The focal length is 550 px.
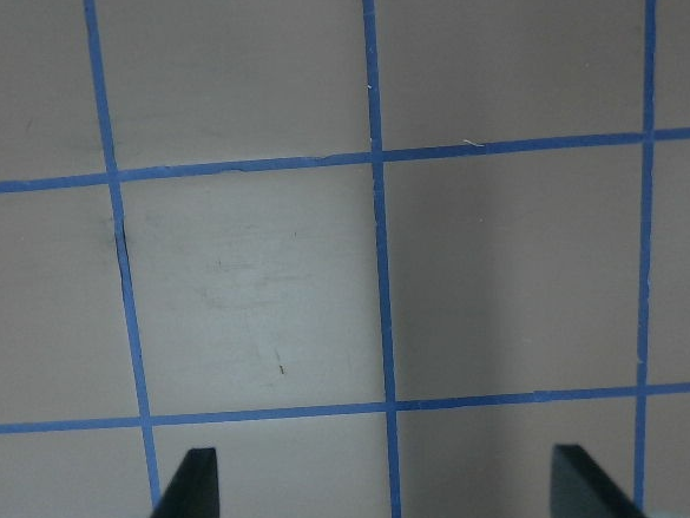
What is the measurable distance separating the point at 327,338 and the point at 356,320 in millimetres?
33

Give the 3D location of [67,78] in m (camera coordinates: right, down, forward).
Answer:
(-0.246, -0.160, 0.481)

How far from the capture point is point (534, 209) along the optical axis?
498 mm

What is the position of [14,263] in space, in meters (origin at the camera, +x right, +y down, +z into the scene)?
(-0.311, 0.004, 0.509)

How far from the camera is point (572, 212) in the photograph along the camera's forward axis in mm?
499

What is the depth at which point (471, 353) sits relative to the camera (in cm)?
52.1

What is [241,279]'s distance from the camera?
0.511 m

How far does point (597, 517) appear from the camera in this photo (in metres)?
0.119

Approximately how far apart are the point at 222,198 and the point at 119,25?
17.3 cm

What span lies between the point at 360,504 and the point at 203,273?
0.915 feet

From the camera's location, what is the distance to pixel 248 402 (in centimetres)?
53.1

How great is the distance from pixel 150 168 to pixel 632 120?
0.434 m

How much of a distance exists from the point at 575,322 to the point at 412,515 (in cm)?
25.0

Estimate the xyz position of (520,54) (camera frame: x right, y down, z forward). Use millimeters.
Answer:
(153, -178, 476)

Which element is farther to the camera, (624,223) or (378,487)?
(378,487)

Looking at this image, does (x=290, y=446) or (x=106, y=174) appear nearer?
(x=106, y=174)

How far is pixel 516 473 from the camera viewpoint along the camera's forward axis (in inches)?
21.31

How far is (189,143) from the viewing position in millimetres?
490

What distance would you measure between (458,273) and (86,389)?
0.376 m

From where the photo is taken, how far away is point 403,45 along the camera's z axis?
0.476 m

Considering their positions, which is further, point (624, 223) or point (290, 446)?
point (290, 446)
